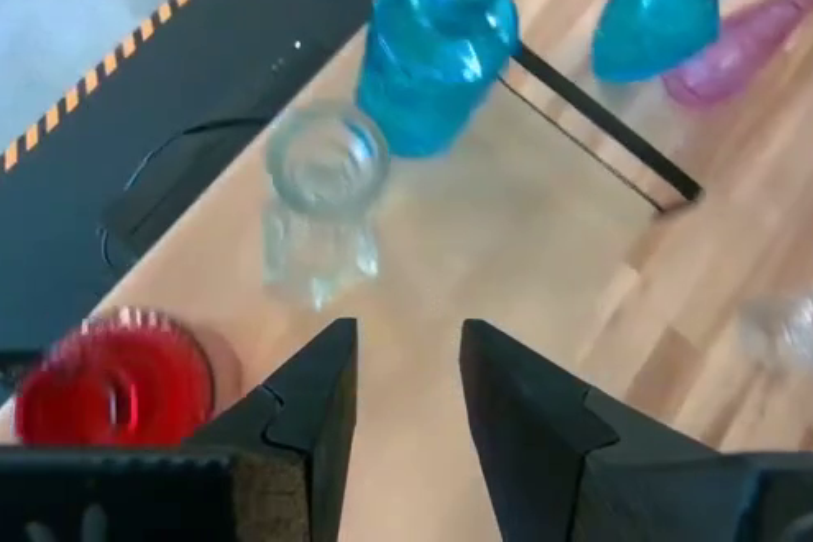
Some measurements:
<question>Does aligning the hand with the textured teal-blue vase involve moving right? Return a boolean.</question>
<answer>true</answer>
